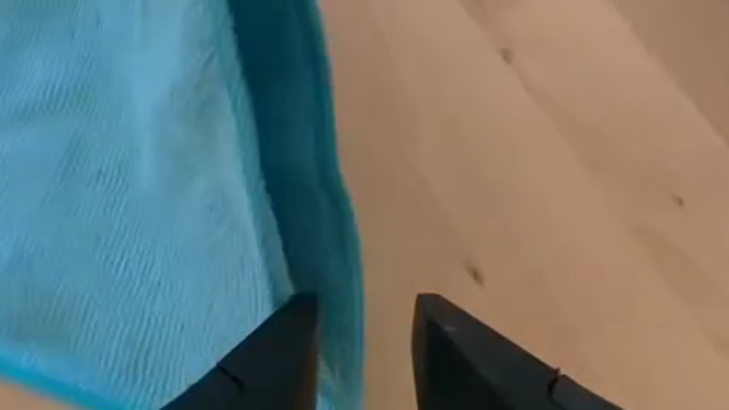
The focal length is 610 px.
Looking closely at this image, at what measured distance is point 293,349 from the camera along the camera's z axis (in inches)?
3.09

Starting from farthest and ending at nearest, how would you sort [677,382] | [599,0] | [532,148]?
[599,0], [532,148], [677,382]

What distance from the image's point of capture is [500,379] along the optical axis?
7.2 centimetres

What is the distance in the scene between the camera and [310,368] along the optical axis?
3.11 inches

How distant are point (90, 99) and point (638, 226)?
17.0cm

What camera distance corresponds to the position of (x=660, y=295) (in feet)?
0.594

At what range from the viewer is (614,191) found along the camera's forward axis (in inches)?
7.55

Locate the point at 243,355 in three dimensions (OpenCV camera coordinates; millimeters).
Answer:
(-16, 19, 76)

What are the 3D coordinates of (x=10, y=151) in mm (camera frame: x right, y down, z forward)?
(-104, -16, 169)

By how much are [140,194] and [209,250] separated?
0.027 m

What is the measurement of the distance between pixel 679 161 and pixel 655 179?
1.2 centimetres

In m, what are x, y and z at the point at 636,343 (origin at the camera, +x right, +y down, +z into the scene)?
(0.076, 0.039, 0.174)

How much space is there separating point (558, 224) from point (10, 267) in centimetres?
15.8

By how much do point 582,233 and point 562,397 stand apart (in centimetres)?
12.5

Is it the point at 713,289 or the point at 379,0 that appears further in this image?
the point at 379,0

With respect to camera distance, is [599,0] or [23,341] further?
[599,0]

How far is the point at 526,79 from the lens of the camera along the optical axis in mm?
203

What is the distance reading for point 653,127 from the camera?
20.3cm

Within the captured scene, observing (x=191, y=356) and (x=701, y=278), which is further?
(x=701, y=278)

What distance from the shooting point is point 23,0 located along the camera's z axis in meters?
0.188

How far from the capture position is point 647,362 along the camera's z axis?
173mm

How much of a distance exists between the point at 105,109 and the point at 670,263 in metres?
0.175

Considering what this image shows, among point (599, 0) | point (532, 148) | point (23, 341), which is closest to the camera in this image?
point (23, 341)
